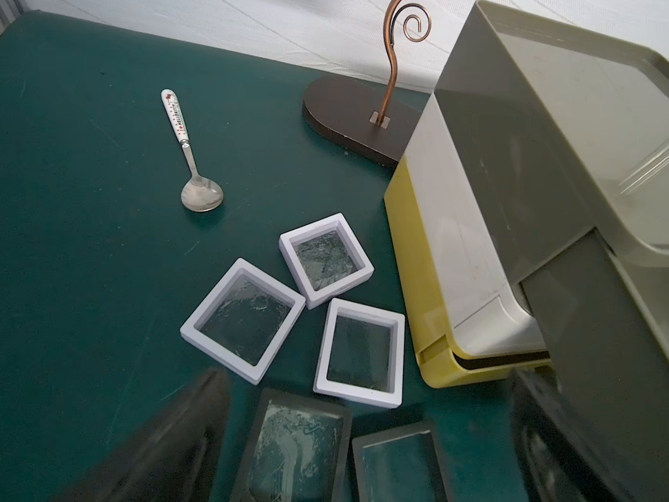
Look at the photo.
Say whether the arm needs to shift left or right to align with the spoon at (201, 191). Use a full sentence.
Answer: To grasp the spoon at (201, 191), the jaws have to slide left.
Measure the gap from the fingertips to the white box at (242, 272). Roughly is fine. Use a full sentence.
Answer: The gap between the jaw tips and the white box at (242, 272) is about 21 centimetres.
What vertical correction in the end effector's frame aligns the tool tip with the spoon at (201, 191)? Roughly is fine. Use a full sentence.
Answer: For the arm to point straight at the spoon at (201, 191), its up/down shift in the gripper frame is 3 centimetres down.
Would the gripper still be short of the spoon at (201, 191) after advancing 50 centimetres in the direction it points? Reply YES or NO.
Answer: NO.
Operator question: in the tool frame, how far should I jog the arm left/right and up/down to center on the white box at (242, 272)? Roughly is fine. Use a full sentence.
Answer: Aligning the claw with the white box at (242, 272) in the gripper's frame takes 11 centimetres to the left and 8 centimetres down.
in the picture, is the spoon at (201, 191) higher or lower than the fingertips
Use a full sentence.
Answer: In the picture, the spoon at (201, 191) appears higher than the fingertips.
